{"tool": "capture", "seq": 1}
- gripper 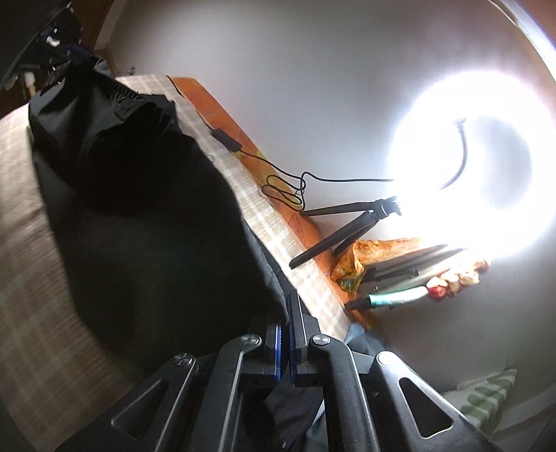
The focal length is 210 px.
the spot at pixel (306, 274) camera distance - 14.4 inches
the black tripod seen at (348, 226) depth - 13.0 inches
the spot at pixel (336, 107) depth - 12.4 inches
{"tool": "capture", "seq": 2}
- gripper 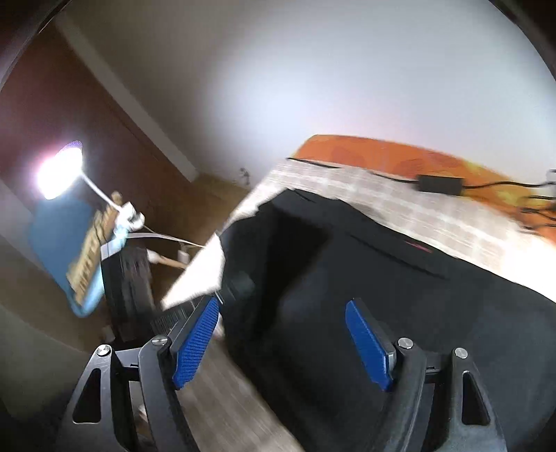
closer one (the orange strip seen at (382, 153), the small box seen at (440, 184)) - The small box
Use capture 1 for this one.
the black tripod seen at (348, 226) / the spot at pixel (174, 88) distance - 18.6 inches
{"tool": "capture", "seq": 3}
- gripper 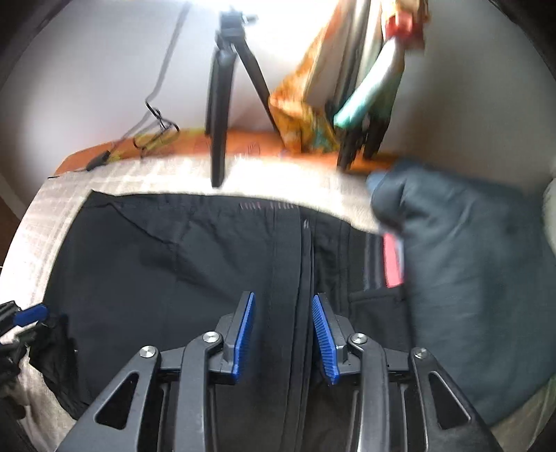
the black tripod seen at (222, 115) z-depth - 7.4 inches
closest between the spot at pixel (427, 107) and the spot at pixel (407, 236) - The spot at pixel (407, 236)
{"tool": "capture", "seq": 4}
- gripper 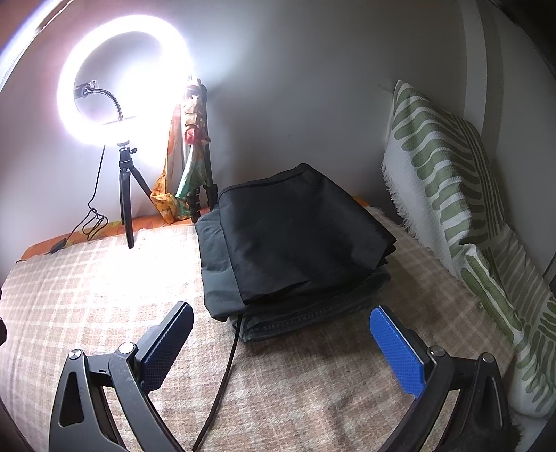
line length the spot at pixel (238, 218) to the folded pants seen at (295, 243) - 3.7 inches
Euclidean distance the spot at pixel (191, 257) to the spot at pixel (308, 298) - 8.7 inches
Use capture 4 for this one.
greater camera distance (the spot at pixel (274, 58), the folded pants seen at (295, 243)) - The spot at pixel (274, 58)
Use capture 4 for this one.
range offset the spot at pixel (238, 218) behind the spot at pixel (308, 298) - 2.2 inches
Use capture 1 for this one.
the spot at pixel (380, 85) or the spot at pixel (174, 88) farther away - The spot at pixel (174, 88)
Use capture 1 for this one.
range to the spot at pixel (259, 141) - 17.0 inches
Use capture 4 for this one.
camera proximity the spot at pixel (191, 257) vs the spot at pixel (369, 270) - The spot at pixel (369, 270)
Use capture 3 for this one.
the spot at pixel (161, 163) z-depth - 9.9 inches
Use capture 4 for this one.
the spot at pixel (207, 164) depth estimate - 16.3 inches
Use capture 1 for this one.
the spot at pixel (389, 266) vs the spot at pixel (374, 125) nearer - The spot at pixel (374, 125)
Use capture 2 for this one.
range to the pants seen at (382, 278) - 7.3 inches
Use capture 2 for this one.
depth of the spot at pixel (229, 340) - 8.6 inches
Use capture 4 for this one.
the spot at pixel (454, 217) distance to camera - 15.5 inches
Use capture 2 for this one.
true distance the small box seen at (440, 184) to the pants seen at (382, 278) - 5.8 inches
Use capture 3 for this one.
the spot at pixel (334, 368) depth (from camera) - 2.6 inches
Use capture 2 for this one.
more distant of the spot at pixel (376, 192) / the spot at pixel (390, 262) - The spot at pixel (376, 192)
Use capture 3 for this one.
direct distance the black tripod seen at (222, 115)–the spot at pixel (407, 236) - 7.9 inches
